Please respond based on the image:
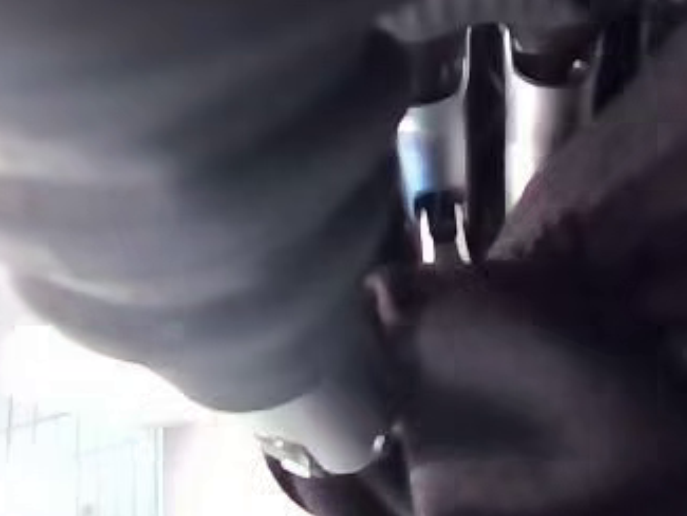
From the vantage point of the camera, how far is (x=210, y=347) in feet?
0.263

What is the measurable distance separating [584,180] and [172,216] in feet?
0.173

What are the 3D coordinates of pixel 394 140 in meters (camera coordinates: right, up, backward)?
(0.006, 0.014, -0.079)

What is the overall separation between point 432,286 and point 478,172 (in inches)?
2.21

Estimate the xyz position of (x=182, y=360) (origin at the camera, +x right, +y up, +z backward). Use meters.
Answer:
(-0.019, -0.012, -0.082)

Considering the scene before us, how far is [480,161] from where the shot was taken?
0.142 meters

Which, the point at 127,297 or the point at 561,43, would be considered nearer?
the point at 127,297

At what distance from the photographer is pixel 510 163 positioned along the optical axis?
0.443ft

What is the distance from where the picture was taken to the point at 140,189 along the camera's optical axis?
0.065 meters

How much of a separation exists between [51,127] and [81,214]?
1.0 cm

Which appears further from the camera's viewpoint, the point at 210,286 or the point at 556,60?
the point at 556,60

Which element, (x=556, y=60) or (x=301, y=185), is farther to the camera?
(x=556, y=60)

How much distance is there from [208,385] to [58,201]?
0.095 ft

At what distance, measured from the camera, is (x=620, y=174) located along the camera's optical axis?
0.270 ft

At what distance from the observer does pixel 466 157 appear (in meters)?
0.142

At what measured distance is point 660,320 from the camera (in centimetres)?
7.9

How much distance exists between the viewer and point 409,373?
9.6 centimetres

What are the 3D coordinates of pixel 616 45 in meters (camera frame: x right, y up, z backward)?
(0.046, 0.036, -0.112)

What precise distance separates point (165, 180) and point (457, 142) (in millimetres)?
89

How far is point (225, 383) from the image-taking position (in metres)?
0.085
